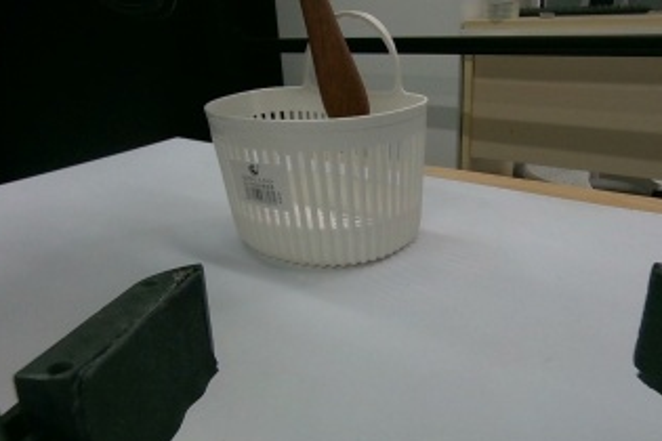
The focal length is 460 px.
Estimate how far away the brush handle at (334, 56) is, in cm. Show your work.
Physical span ≈ 2.4 cm
Edges: (314, 62), (349, 53)
Apparent span = √((349 - 314)² + (62 - 53)²) = 36 px
Depth = focal length · physical span / apparent span = 460 · 2.4 / 36 = 30.7 cm
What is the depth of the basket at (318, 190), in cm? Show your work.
Physical span ≈ 13.9 cm
Edges: (224, 170), (425, 118)
Apparent span = √((425 - 224)² + (170 - 118)²) = 208 px
Depth = focal length · physical span / apparent span = 460 · 13.9 / 208 = 30.7 cm
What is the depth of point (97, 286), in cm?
30.1
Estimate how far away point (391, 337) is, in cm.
24.5
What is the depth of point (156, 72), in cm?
106.7
